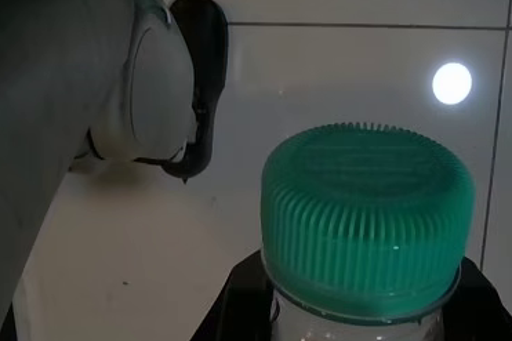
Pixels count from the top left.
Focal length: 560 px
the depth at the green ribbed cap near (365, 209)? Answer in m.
Approximately 0.066 metres.
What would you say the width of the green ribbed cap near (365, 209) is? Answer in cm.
About 2.7 centimetres.
